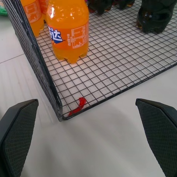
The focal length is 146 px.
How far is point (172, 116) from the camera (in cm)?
6.9
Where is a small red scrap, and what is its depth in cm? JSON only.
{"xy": [82, 102], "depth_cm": 19.9}
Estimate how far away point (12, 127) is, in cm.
6.6
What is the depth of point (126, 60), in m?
0.24
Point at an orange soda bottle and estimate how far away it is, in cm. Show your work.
Location: (68, 29)
Endpoints: (49, 31), (88, 31)
Apparent size = 88 - 49 = 39 px
Actual size: about 5.6 cm
Distance from the camera = focal length * actual size / apparent size = 146 * 5.6 / 39 = 21.0 cm
